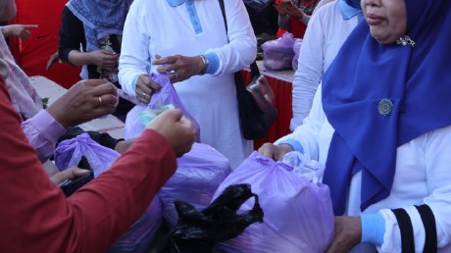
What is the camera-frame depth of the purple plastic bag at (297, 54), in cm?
434.0
